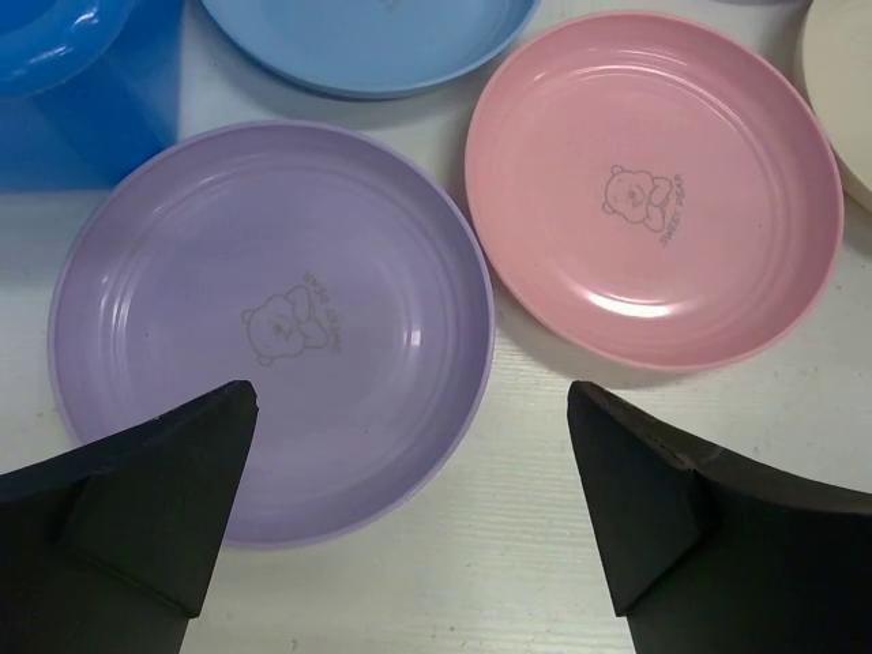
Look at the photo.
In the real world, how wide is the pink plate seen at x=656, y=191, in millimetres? approx. 198 millimetres
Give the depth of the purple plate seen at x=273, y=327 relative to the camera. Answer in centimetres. approx. 26.3 centimetres
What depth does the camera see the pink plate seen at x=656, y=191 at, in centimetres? approx. 29.7 centimetres
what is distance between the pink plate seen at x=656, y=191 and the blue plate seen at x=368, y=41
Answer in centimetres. approx. 18.3 centimetres
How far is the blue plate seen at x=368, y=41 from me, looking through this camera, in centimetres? approx. 30.0 centimetres
